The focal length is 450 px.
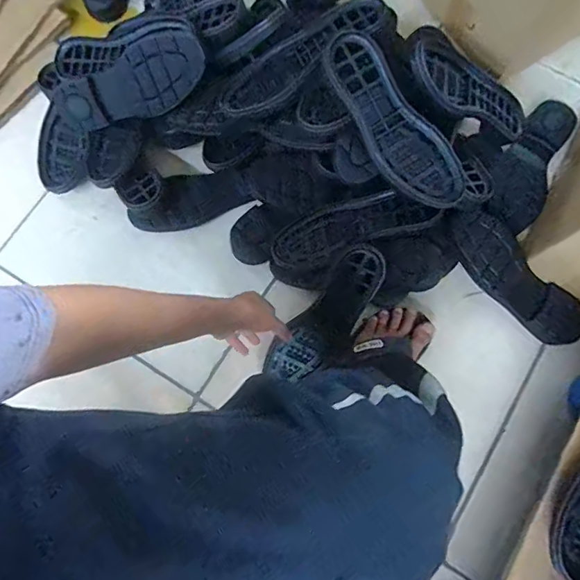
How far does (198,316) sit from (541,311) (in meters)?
0.525

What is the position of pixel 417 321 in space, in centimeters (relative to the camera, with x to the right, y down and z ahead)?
(19.0, 4.7, 67.8)

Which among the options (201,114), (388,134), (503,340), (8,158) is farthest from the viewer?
(8,158)

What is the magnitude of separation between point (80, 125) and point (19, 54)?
8.48 inches

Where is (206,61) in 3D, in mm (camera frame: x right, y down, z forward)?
(-115, -313, 621)

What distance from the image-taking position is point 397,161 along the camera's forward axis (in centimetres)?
59.4

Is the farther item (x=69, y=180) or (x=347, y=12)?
(x=69, y=180)

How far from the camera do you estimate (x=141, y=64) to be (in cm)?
62.6

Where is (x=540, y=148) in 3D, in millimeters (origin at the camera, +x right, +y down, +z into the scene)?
(415, -236, 753)

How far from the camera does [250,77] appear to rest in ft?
2.082

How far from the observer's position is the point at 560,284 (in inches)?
26.20

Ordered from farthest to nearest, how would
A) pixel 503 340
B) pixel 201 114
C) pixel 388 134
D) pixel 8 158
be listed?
1. pixel 8 158
2. pixel 503 340
3. pixel 201 114
4. pixel 388 134

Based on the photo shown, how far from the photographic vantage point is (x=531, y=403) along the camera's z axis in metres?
0.673

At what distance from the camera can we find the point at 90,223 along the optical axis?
0.748 metres

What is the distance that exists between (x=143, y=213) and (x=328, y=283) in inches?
11.89

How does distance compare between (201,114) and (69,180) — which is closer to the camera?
(201,114)

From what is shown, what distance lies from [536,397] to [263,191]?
512 mm

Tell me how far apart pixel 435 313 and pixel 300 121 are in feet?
1.200

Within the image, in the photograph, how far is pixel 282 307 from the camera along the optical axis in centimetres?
67.4

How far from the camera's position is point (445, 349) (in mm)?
737

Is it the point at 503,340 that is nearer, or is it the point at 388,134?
the point at 388,134

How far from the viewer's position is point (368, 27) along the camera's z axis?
584 millimetres
